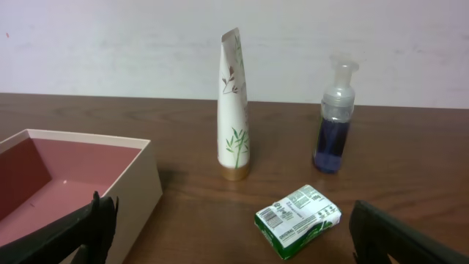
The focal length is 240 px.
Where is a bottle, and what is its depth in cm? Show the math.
Location: (339, 94)
Opposite edges: (321, 111), (350, 117)
Apparent size = √((350 - 321)² + (117 - 111)²) = 30 px
Real size ≈ 4.0 cm
Distance = focal length · real size / apparent size = 240 · 4.0 / 30 = 32.0 cm
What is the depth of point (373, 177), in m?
0.364
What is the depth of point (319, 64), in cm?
55.6
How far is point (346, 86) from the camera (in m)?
0.326
